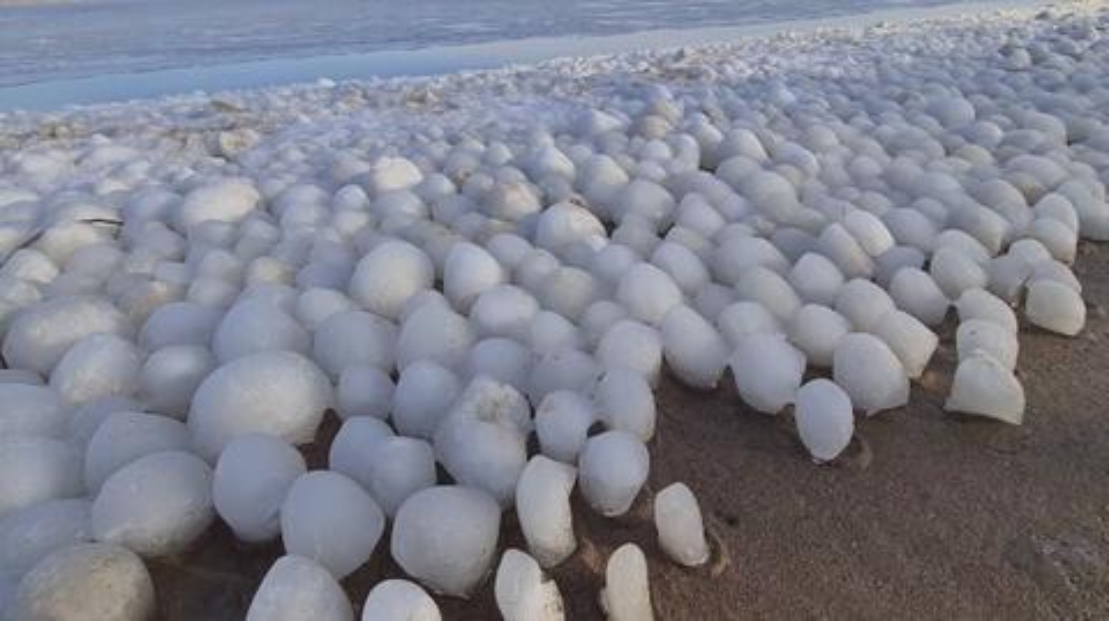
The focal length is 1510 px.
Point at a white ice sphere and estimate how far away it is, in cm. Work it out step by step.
Pixel: (259, 400)
Edges: (188, 421), (329, 382)
Span in pixels = sqrt((329 - 188)**2 + (421 - 382)**2) = 146 px
Actual span ~ 17.0 cm
Depth = focal length * actual span / span in pixels = 1510 * 17.0 / 146 = 175.8 cm
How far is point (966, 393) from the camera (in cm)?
182.3
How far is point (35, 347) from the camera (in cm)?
199.6
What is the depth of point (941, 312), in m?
2.070
